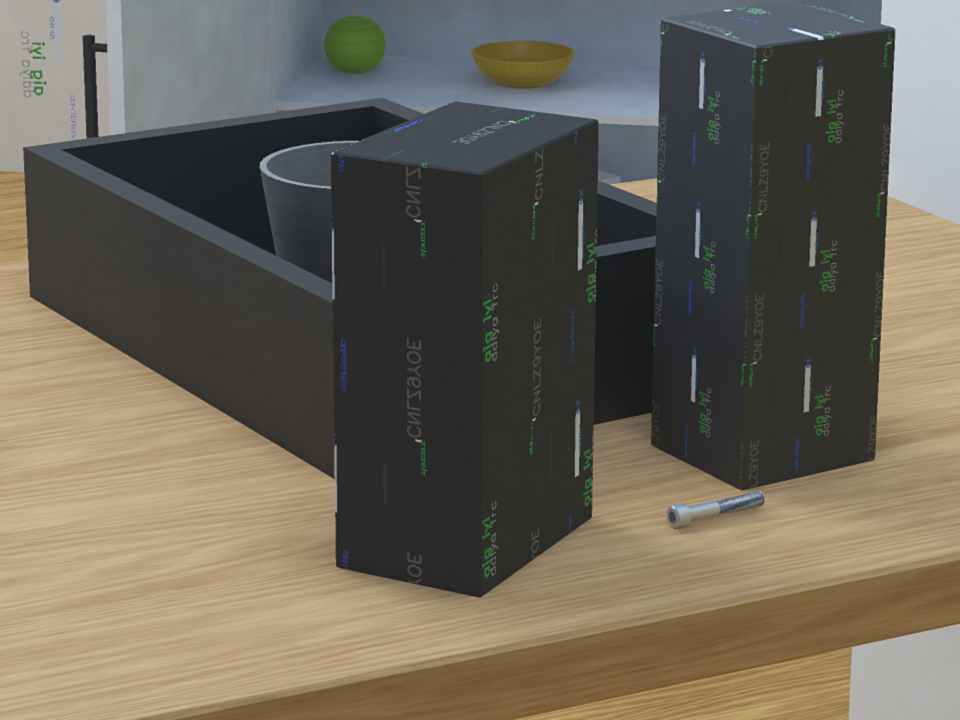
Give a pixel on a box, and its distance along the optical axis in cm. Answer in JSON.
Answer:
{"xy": [770, 240], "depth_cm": 117.2}

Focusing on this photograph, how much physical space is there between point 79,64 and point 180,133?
2.647 metres

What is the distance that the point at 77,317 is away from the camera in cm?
140.5

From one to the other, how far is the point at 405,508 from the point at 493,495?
1.34 inches

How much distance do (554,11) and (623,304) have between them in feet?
6.269

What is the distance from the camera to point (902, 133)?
172.2cm

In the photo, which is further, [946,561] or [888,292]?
[888,292]

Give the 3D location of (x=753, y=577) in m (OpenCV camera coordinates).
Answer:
(0.102, 0.081, 1.113)

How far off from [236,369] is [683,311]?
19.7cm

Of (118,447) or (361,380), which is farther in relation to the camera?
(118,447)

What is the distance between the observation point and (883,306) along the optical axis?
4.727ft

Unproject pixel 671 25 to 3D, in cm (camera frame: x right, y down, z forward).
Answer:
(7.6, -13.4, 118.7)

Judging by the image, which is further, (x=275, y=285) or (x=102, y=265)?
(x=102, y=265)

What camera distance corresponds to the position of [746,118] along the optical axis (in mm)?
1155

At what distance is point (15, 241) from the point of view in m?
3.785

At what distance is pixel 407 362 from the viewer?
107.9 cm

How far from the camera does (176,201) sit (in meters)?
1.465

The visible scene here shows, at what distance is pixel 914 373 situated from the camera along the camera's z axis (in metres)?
1.343
